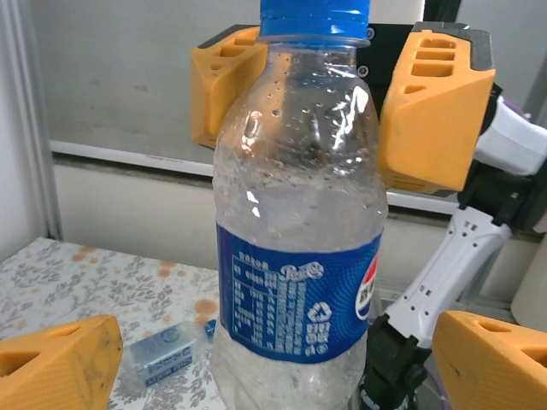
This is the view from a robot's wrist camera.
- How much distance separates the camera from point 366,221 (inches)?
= 4
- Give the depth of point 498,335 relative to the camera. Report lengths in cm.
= 7
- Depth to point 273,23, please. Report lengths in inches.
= 4
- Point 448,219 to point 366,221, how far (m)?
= 0.78
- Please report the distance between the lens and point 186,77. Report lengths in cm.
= 72
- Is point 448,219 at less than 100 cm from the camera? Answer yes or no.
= Yes.
